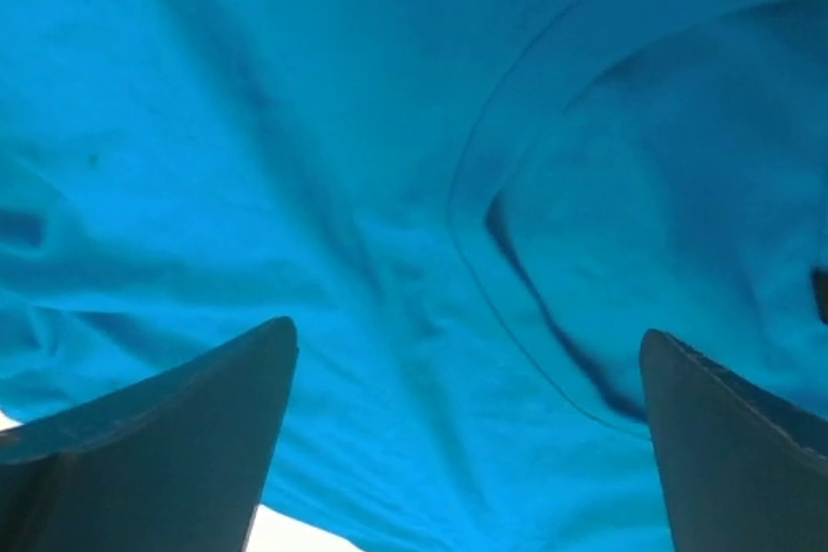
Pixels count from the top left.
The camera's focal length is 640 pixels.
> Estimate the left/right move needed to align the gripper with the blue cloth at (x=488, y=122).
Right by 0.8 cm.
